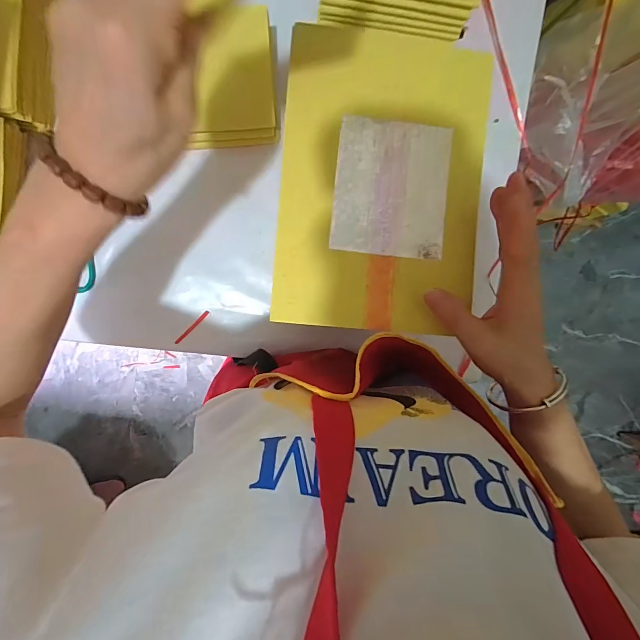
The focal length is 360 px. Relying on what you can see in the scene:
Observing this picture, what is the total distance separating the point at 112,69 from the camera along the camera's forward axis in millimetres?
134

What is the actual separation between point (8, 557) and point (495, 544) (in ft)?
0.695

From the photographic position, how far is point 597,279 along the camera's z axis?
1.461 meters

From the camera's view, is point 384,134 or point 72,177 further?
point 384,134

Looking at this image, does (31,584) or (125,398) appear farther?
(125,398)

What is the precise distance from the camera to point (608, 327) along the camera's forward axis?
1.543 meters

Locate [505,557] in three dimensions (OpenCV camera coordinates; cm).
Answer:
(8.2, 10.6, 16.8)

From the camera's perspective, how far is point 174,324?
17.60 inches

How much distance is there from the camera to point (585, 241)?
139.8cm

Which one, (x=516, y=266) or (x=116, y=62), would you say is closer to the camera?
(x=116, y=62)

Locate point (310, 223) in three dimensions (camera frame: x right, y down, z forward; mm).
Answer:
(-8, -75, 274)

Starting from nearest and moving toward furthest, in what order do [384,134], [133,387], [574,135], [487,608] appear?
[487,608]
[384,134]
[574,135]
[133,387]

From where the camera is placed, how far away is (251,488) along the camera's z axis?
171 millimetres

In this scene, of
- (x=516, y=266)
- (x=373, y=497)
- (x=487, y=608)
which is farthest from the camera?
(x=516, y=266)

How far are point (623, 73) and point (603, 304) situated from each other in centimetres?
132.4

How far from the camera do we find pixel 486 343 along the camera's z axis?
10.35 inches

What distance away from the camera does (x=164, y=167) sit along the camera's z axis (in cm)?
17.4

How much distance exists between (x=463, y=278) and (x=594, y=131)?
0.431 meters

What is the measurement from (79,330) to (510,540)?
466 millimetres

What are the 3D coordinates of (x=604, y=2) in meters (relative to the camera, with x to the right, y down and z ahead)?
(0.348, -0.391, 0.437)

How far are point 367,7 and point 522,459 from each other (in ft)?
1.467

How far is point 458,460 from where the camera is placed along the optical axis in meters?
0.200

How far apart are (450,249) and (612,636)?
228mm
